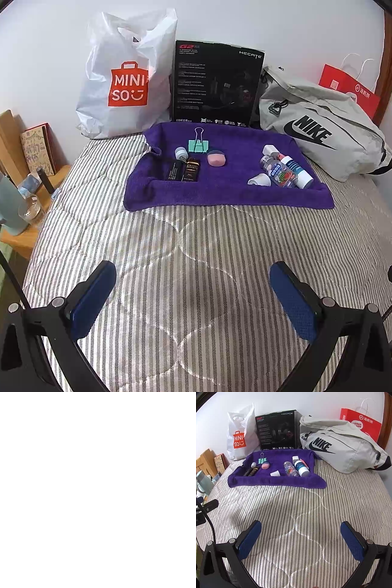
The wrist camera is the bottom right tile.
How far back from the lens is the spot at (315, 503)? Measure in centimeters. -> 26.9 centimeters
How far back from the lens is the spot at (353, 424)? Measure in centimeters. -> 24.7 centimeters
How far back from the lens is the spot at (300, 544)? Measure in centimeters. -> 19.9 centimeters
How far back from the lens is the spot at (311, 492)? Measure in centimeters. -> 29.6 centimeters
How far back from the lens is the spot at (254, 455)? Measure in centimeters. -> 45.6 centimeters
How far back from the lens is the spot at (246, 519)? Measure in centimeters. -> 25.1 centimeters
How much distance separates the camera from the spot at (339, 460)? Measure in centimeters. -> 31.6 centimeters
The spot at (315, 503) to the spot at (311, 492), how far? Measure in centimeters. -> 4.4 centimeters
